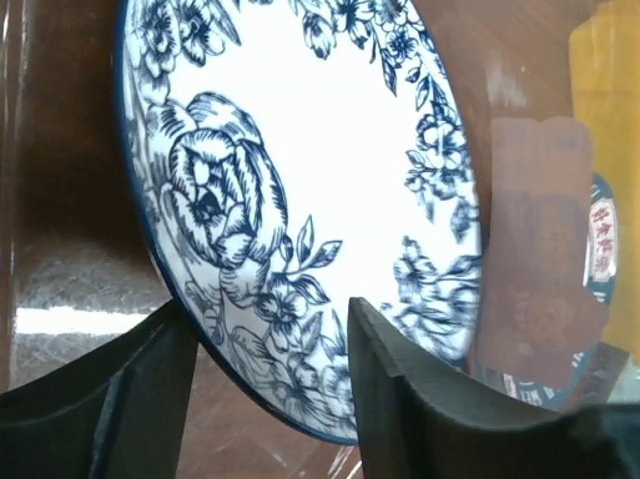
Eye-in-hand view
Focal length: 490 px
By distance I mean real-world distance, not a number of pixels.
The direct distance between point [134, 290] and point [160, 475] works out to 0.103 m.
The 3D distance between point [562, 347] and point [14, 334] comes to 0.248 m.
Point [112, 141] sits 0.175 m from the camera.
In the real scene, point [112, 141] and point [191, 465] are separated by 0.154 m, point to point.
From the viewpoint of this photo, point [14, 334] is 0.165 m away.
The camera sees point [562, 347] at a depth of 0.254 m.
